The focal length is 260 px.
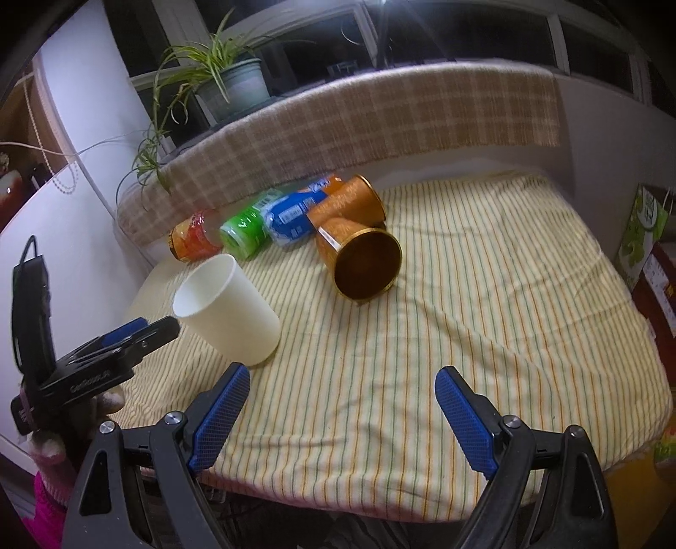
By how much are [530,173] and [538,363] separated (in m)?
0.342

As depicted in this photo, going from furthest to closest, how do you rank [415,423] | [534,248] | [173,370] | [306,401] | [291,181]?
[291,181] > [173,370] > [534,248] > [306,401] > [415,423]

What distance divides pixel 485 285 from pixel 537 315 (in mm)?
62

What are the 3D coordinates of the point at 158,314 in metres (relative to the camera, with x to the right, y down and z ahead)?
(-0.331, 0.041, 0.391)

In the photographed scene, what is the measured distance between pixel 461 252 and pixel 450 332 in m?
0.107

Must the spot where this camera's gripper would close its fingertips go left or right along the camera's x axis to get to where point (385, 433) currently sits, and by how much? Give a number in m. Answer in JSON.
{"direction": "right", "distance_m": 0.033}

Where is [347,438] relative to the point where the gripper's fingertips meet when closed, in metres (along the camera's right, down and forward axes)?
(0.006, 0.076, 0.047)

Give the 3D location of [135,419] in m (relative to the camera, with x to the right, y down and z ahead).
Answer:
(-0.284, 0.177, 0.245)

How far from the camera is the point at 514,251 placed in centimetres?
23.8

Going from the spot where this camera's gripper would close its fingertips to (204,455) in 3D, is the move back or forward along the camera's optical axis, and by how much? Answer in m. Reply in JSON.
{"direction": "back", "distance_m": 0.068}

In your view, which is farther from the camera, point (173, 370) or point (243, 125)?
point (243, 125)

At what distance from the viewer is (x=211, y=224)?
43.5cm

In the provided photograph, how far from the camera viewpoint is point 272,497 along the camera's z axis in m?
0.164

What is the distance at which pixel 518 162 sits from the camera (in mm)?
313

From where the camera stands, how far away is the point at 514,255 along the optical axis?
0.773 ft

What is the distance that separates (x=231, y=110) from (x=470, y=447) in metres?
0.572

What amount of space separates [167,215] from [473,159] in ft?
1.978

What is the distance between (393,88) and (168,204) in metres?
0.474

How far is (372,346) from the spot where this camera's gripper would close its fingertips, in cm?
10.2

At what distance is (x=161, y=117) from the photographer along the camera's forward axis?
0.326 meters

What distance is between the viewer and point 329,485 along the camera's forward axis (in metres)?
0.152

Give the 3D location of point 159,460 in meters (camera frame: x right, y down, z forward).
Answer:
(-0.049, 0.046, 0.047)

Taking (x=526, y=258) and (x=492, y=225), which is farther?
(x=492, y=225)

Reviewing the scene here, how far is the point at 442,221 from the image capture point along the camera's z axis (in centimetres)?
30.8

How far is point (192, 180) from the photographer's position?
0.399m

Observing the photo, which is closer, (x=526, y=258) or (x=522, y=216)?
(x=526, y=258)

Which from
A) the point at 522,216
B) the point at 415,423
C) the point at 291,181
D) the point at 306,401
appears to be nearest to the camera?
the point at 415,423
